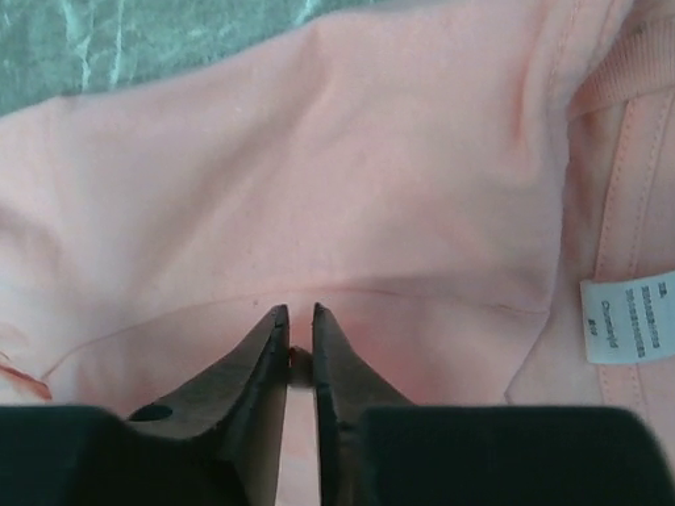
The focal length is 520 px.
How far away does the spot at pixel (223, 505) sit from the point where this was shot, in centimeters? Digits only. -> 6.1
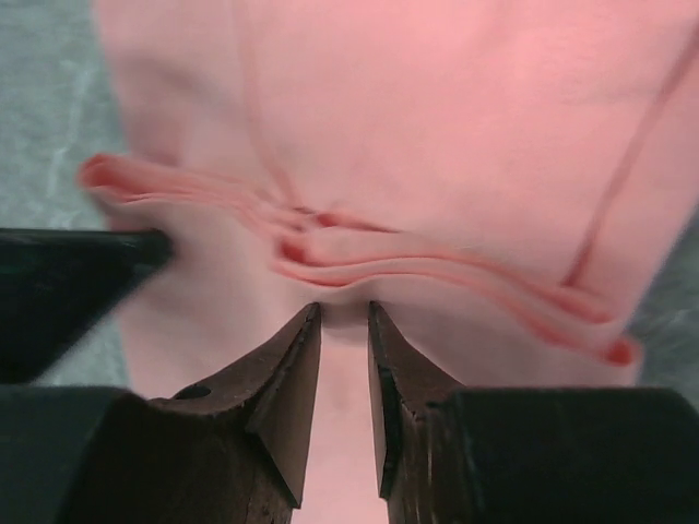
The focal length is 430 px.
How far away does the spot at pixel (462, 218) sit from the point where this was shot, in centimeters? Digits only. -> 12.3
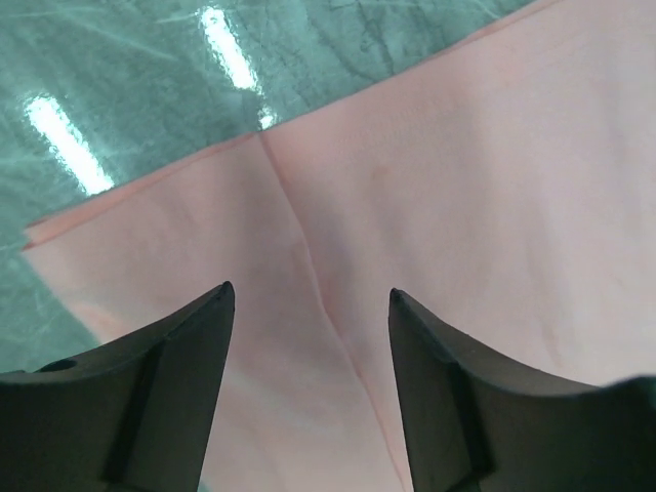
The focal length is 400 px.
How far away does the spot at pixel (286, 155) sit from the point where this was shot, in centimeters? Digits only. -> 18.5
